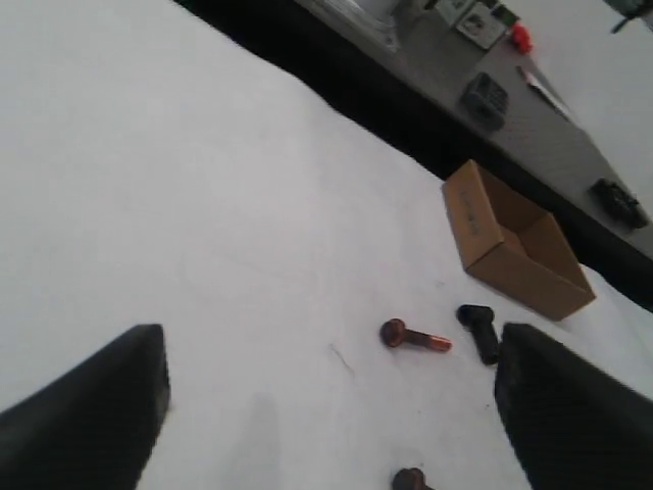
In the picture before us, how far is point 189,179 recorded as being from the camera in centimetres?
33.5

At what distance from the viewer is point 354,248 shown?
0.402 meters

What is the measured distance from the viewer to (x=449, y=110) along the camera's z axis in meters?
0.621

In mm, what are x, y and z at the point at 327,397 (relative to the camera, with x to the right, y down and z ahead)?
(0, 98, 285)

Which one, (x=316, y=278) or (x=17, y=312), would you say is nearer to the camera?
(x=17, y=312)

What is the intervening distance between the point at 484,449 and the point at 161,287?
0.236 m

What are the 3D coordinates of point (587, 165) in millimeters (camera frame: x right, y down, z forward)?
(494, -110, 965)

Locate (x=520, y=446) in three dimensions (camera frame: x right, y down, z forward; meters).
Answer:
(0.041, 0.047, 0.107)

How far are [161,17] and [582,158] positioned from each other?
823mm

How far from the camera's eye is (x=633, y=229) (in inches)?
33.52

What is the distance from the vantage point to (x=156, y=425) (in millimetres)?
113

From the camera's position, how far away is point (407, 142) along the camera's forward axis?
63.9 cm

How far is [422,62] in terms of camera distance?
68.7 centimetres

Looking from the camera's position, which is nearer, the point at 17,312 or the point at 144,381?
the point at 144,381

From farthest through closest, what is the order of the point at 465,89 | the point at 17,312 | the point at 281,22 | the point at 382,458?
the point at 465,89 > the point at 281,22 > the point at 382,458 > the point at 17,312

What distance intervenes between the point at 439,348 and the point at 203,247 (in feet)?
0.625

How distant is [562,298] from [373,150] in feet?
0.822

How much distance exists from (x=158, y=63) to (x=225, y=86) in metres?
0.062

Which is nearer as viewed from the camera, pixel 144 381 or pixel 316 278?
pixel 144 381

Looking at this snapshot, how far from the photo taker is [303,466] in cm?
24.8

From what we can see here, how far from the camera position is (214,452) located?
0.225m

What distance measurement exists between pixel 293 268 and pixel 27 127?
176 mm

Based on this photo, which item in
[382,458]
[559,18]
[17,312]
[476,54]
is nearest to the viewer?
[17,312]
